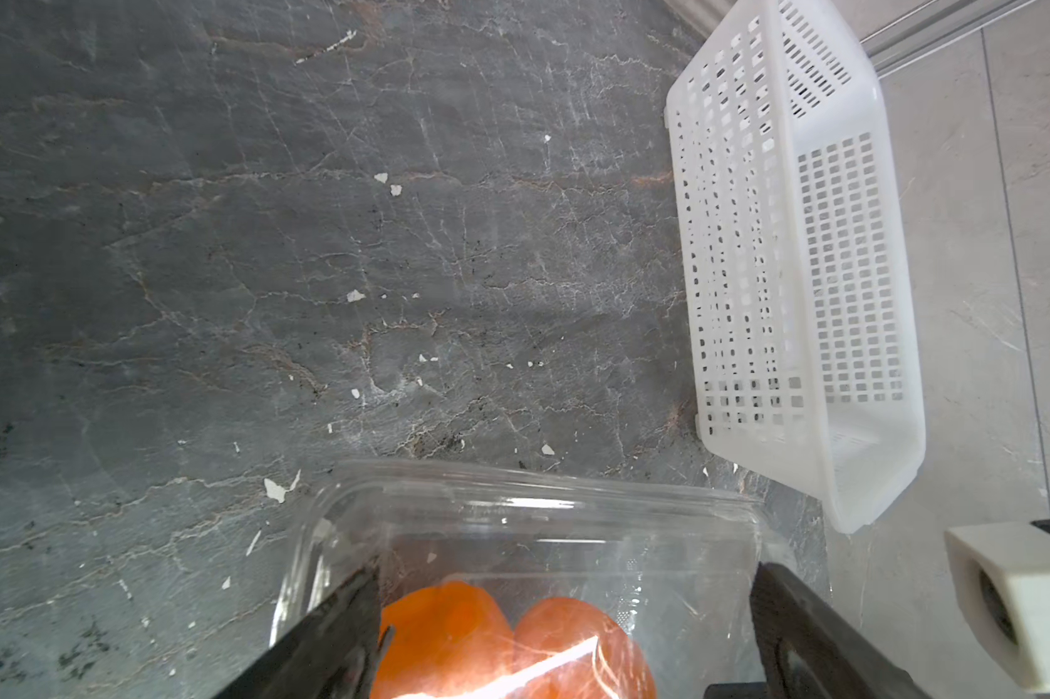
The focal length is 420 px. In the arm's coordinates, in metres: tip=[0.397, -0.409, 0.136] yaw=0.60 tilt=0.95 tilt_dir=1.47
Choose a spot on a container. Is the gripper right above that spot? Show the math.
Container: at (603, 538)
Where the gripper would land: (392, 530)
Error right in the picture ~ 0.126 m
Error up in the picture ~ -0.017 m
Picture right, in the arm's axes = (cos(yaw), sin(yaw)) = (cos(0.60), sin(0.60)) = (0.825, 0.565)
Picture up, in the arm's axes = (-sin(yaw), cos(yaw)) = (-0.565, 0.825)
Move = error right * picture right + error up * picture up = 0.126 * (0.825, 0.565) + (-0.017) * (-0.565, 0.825) = (0.114, 0.057) m
New position = tip + move = (0.397, -0.409) + (0.114, 0.057) = (0.511, -0.352) m
Length of the move = sqrt(0.114**2 + 0.057**2) = 0.127 m
Lined up (within 0.02 m)? 0.127 >= 0.02, so no
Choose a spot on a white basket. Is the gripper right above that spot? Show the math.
White basket: at (775, 111)
Where the gripper would land: (392, 530)
Error right in the picture ~ 0.156 m
Error up in the picture ~ 0.208 m
Picture right, in the arm's axes = (cos(yaw), sin(yaw)) = (cos(0.60), sin(0.60)) = (0.825, 0.565)
Picture up, in the arm's axes = (-sin(yaw), cos(yaw)) = (-0.565, 0.825)
Move = error right * picture right + error up * picture up = 0.156 * (0.825, 0.565) + 0.208 * (-0.565, 0.825) = (0.011, 0.260) m
New position = tip + move = (0.397, -0.409) + (0.011, 0.260) = (0.408, -0.149) m
Length of the move = sqrt(0.011**2 + 0.260**2) = 0.260 m
Lined up (within 0.02 m)? 0.260 >= 0.02, so no
